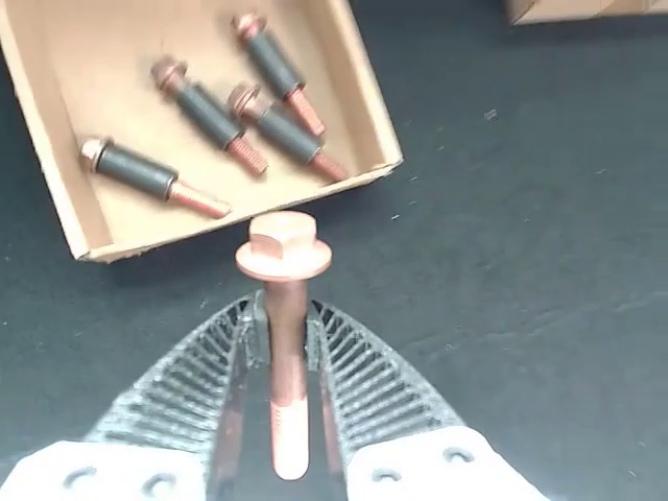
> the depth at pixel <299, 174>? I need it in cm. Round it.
26
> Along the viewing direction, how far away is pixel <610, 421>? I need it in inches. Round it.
11
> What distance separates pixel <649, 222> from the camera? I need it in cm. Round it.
29
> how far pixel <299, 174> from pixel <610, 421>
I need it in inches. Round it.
9
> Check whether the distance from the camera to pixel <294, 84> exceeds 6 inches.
Yes.
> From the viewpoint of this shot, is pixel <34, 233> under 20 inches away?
Yes.
